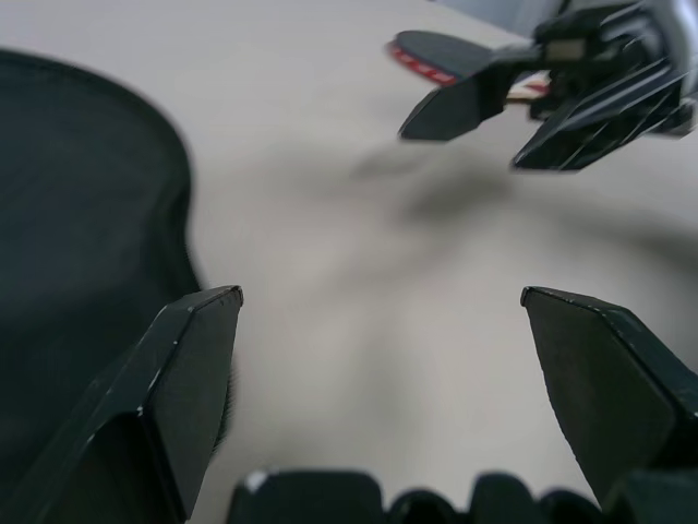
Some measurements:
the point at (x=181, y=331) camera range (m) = 0.071
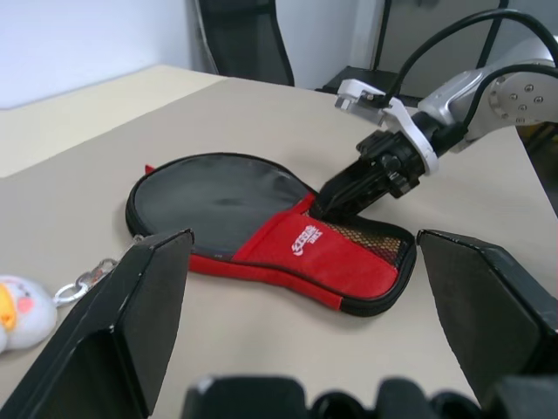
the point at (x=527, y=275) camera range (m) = 0.068
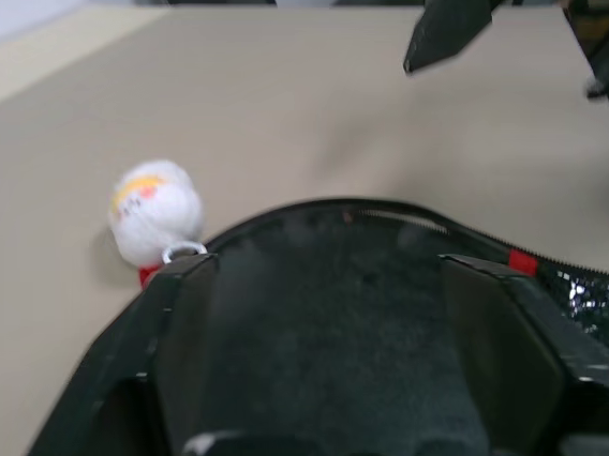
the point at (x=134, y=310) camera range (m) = 0.069
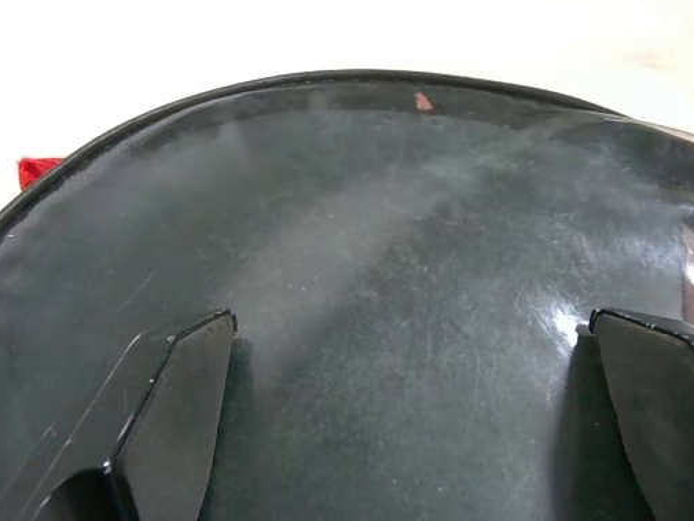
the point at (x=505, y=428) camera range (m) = 0.096
